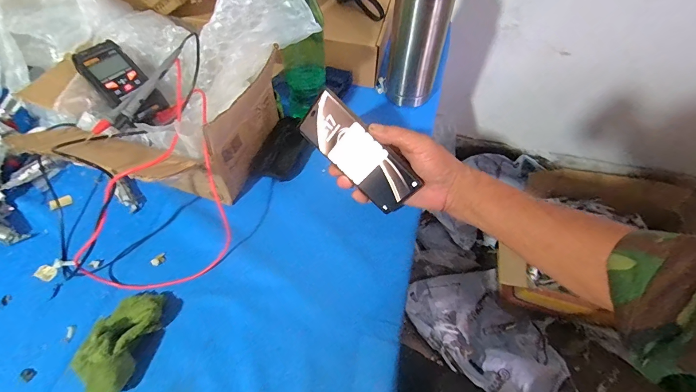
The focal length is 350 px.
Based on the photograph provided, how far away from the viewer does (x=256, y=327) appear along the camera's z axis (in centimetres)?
40.0

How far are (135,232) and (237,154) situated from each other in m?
0.174

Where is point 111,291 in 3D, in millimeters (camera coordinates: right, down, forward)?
(-285, 115, 419)

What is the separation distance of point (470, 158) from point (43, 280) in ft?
3.038

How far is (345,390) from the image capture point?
1.223ft

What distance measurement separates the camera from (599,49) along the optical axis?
0.748 meters

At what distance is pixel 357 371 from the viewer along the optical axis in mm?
381

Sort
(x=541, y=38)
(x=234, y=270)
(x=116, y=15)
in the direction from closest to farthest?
(x=234, y=270) < (x=116, y=15) < (x=541, y=38)

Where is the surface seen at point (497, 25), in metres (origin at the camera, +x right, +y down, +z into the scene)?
(0.314, -0.359, 0.734)

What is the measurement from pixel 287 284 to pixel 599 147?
0.909m

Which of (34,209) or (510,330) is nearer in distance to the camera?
(34,209)

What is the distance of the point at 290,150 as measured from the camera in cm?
50.4

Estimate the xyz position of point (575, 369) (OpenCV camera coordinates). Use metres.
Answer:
(0.610, 0.466, 0.936)

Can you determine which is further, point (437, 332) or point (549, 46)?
point (437, 332)

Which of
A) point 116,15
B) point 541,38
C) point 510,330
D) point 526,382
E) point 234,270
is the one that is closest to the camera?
point 234,270

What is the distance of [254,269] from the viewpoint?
43.6 centimetres

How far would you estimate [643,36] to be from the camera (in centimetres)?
74.6

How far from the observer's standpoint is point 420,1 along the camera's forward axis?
1.477 feet

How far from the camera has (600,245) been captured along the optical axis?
1.152 feet

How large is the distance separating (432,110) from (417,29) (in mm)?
151

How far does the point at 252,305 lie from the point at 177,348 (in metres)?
0.090

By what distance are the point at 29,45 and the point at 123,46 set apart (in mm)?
178

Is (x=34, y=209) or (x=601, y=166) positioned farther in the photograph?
(x=601, y=166)
